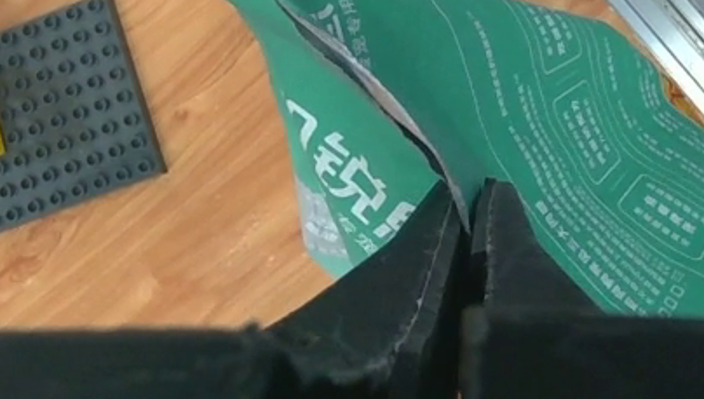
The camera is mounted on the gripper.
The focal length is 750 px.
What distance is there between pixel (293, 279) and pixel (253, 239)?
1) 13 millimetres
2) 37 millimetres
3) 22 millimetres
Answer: 2) 37 millimetres
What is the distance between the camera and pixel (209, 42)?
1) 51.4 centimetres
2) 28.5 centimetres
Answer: 1) 51.4 centimetres
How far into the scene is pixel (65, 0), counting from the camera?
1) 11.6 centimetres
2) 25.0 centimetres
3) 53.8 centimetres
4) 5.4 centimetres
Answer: 3) 53.8 centimetres
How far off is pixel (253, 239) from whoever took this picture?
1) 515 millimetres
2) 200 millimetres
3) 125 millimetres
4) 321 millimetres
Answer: 1) 515 millimetres
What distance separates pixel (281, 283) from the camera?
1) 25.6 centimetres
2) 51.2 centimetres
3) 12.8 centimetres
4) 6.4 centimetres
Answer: 2) 51.2 centimetres
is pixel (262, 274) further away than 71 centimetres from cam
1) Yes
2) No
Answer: 2) No
